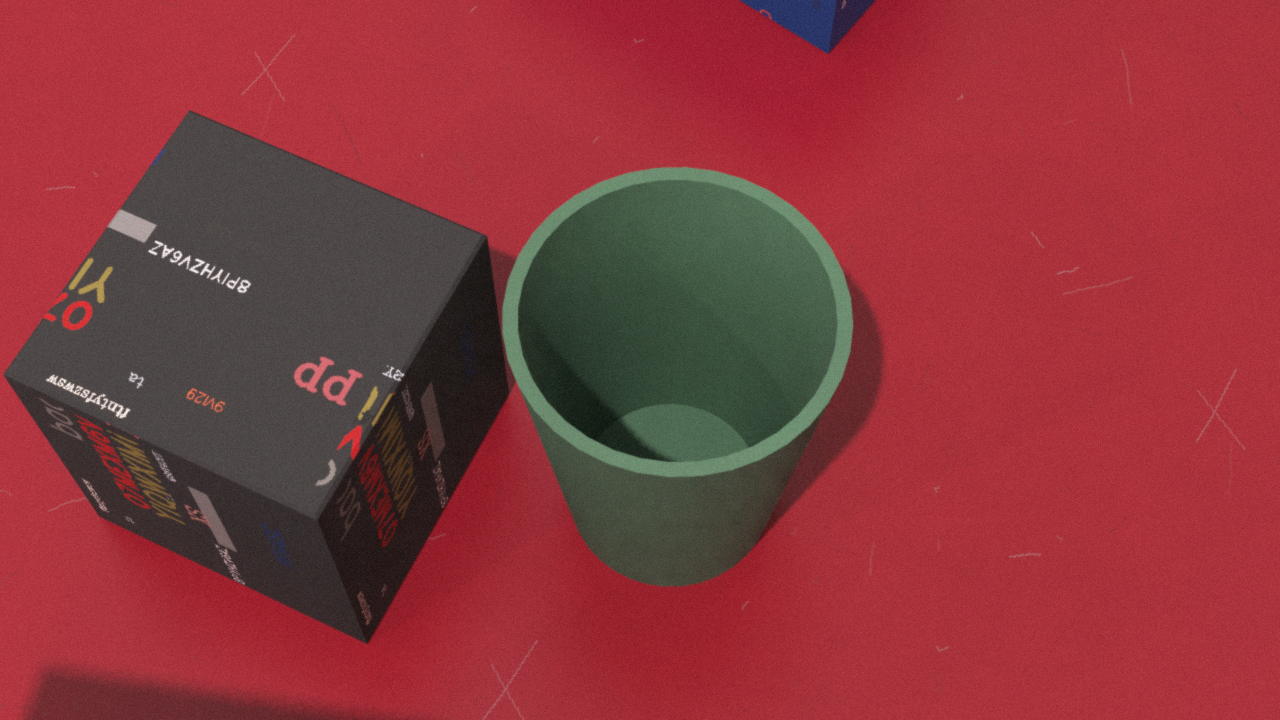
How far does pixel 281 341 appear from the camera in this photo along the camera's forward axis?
375 millimetres

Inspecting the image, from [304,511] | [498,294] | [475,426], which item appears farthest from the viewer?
[498,294]

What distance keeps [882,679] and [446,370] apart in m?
0.120

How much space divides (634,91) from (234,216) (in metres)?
0.140

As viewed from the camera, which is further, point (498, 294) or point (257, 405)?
point (498, 294)

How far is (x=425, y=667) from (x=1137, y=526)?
0.168 meters

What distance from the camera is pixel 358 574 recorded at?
0.398 m

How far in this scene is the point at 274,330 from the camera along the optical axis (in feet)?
1.234

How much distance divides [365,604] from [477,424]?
52mm

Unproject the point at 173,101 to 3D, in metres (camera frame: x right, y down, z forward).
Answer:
(-0.122, -0.067, 0.492)

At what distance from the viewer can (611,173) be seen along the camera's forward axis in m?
0.483

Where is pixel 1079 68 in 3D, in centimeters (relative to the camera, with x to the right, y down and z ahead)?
(11.6, -7.7, 49.8)

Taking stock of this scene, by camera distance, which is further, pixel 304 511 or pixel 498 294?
pixel 498 294

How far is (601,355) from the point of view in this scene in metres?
0.421

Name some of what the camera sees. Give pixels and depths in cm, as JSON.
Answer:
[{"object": "cup", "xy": [675, 362], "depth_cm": 43.4}]

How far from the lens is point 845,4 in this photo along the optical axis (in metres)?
0.486

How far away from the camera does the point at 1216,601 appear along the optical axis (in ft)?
1.415

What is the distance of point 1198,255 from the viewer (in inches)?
18.59
